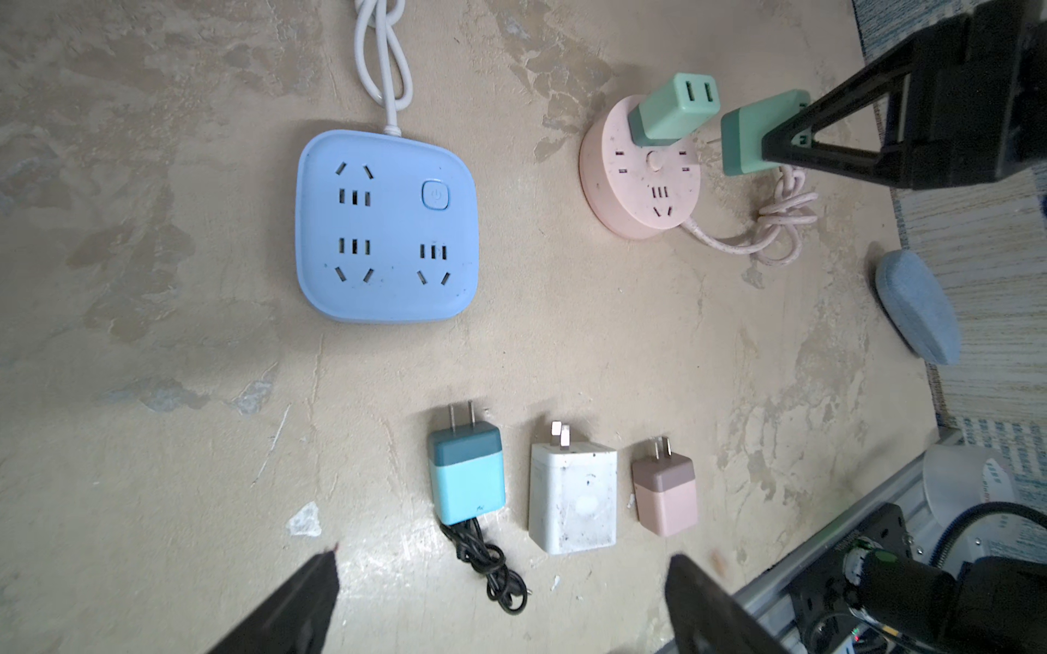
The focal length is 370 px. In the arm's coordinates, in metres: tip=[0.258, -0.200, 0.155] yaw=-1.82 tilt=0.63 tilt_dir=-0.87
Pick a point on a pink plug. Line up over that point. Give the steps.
Pink plug: pixel (663, 473)
Where the gripper would land: (417, 412)
Offset right in the picture ≈ 0.177 m
Offset up in the picture ≈ -0.054 m
Picture right, in the arm's axes = (cos(yaw), sin(yaw)) = (cos(-1.82), sin(-1.82)) = (-0.247, -0.969)
Picture up, in the arm's axes = (-sin(yaw), cos(yaw)) = (0.969, -0.247)
Move = offset right · picture right + offset up · picture up = 0.177 · (-0.247, -0.969) + (-0.054) · (0.969, -0.247) = (-0.096, -0.158) m
Goal = tip + move = (0.258, -0.200) + (-0.096, -0.158) = (0.162, -0.358) m
Length of the move = √((-0.096)² + (-0.158)²) = 0.185 m
Lined up already (within 0.02 m)? 0.185 ≥ 0.02, so no
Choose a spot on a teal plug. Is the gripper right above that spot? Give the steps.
Teal plug: pixel (681, 105)
Where the gripper would land: (417, 412)
Offset right in the picture ≈ 0.171 m
Offset up in the picture ≈ 0.191 m
Picture right, in the arm's axes = (cos(yaw), sin(yaw)) = (cos(-1.82), sin(-1.82)) = (-0.247, -0.969)
Picture up, in the arm's axes = (-sin(yaw), cos(yaw)) = (0.969, -0.247)
Move = offset right · picture right + offset up · picture up = 0.171 · (-0.247, -0.969) + 0.191 · (0.969, -0.247) = (0.143, -0.213) m
Goal = tip + move = (0.258, -0.200) + (0.143, -0.213) = (0.401, -0.413) m
Length of the move = √(0.143² + (-0.213)²) = 0.257 m
Lined up (within 0.02 m)? 0.257 ≥ 0.02, so no
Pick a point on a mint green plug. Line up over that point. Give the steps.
Mint green plug: pixel (754, 119)
Where the gripper would land: (417, 412)
Offset right in the picture ≈ 0.217 m
Offset up in the picture ≈ 0.181 m
Picture right, in the arm's axes = (cos(yaw), sin(yaw)) = (cos(-1.82), sin(-1.82)) = (-0.247, -0.969)
Picture up, in the arm's axes = (-sin(yaw), cos(yaw)) = (0.969, -0.247)
Move = offset right · picture right + offset up · picture up = 0.217 · (-0.247, -0.969) + 0.181 · (0.969, -0.247) = (0.122, -0.255) m
Goal = tip + move = (0.258, -0.200) + (0.122, -0.255) = (0.380, -0.455) m
Length of the move = √(0.122² + (-0.255)²) = 0.283 m
Lined up already (within 0.02 m)? 0.283 ≥ 0.02, so no
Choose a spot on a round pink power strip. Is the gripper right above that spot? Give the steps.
Round pink power strip: pixel (641, 185)
Where the gripper would land: (417, 412)
Offset right in the picture ≈ 0.166 m
Offset up in the picture ≈ 0.151 m
Picture right, in the arm's axes = (cos(yaw), sin(yaw)) = (cos(-1.82), sin(-1.82)) = (-0.247, -0.969)
Picture up, in the arm's axes = (-sin(yaw), cos(yaw)) = (0.969, -0.247)
Move = offset right · picture right + offset up · picture up = 0.166 · (-0.247, -0.969) + 0.151 · (0.969, -0.247) = (0.105, -0.198) m
Goal = tip + move = (0.258, -0.200) + (0.105, -0.198) = (0.363, -0.398) m
Length of the move = √(0.105² + (-0.198)²) = 0.224 m
Lined up (within 0.02 m)? 0.224 ≥ 0.02, so no
